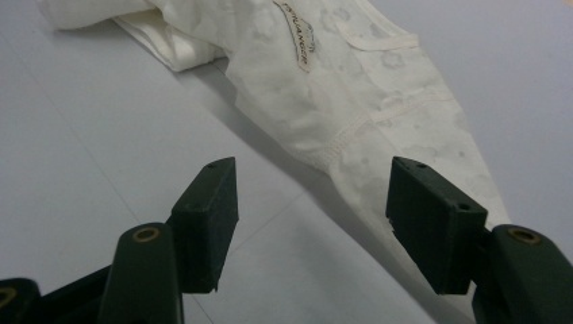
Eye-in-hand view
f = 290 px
The distance between the lens and point x=304, y=309 is 13.1 cm.
In camera coordinates, point x=199, y=158 has a depth of 16.2 cm.
From the look of it, point x=361, y=73 is 18.8 cm from the camera.
Point x=376, y=182 is at a depth of 13.5 cm.
In this image, the depth of point x=337, y=170 is roughly 14.0 cm.
The depth of point x=264, y=58 is 14.1 cm.
Seen from the camera, point x=402, y=178 lies at a depth of 8.8 cm.
